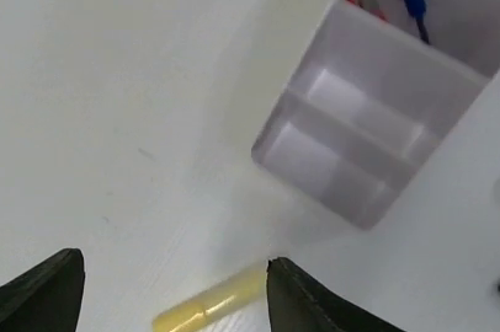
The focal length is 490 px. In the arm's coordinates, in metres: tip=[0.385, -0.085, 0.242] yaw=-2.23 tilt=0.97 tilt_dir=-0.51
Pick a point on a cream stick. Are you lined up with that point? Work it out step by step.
Cream stick: at (211, 301)
Going straight down, the gripper lands at: (249, 253)
Gap right in the image ≈ -0.028 m
Gap up in the image ≈ -0.038 m
Image right, in the arm's axes = (cos(yaw), sin(yaw)) = (cos(-2.23), sin(-2.23)) = (-0.612, -0.790)
Image up, in the arm's axes = (-sin(yaw), cos(yaw)) = (0.790, -0.612)
Move = gap right × image right + gap up × image up = -0.028 × (-0.612, -0.790) + (-0.038) × (0.790, -0.612) = (-0.013, 0.045) m
Goal = tip + move = (0.385, -0.085) + (-0.013, 0.045) = (0.372, -0.040) m
Distance to move = √((-0.013)² + 0.045²) = 0.047 m
Lined up (within 0.02 m)? 0.047 ≥ 0.02, so no
